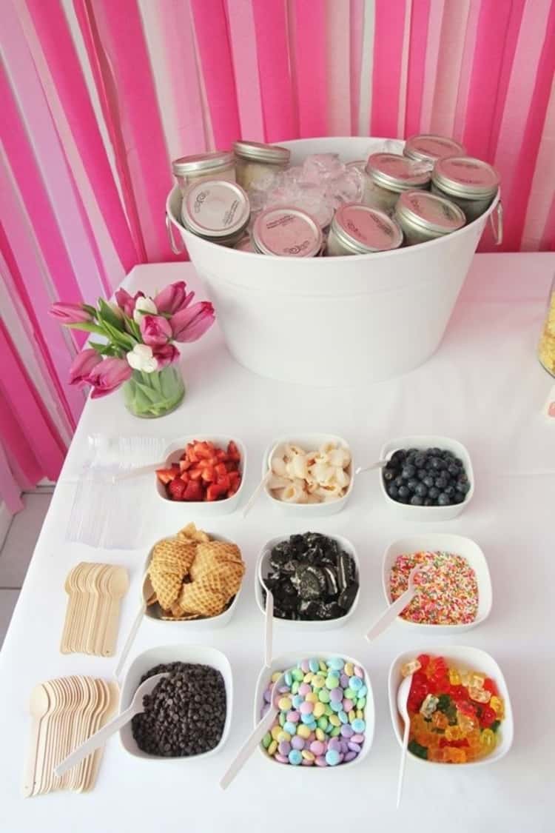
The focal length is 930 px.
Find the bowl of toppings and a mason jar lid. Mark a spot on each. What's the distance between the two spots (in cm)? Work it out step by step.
Bowl of toppings: pixel (453, 706), depth: about 87.1 cm
Mason jar lid: pixel (429, 212), depth: about 106.4 cm
Offset in the image plane: about 50.4 cm
Depth offset = 106.4 - 87.1 = 19.3 cm
Distance = sqrt(offset in the image plane^2 + depth offset^2) = sqrt(50.4^2 + 19.3^2) = 54.0 cm
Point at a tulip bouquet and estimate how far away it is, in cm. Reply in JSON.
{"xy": [136, 346], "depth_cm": 106.2}
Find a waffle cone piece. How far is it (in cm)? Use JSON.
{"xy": [169, 569], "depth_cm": 95.9}
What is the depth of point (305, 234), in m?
1.065
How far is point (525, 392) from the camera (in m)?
1.171
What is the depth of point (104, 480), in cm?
110.4
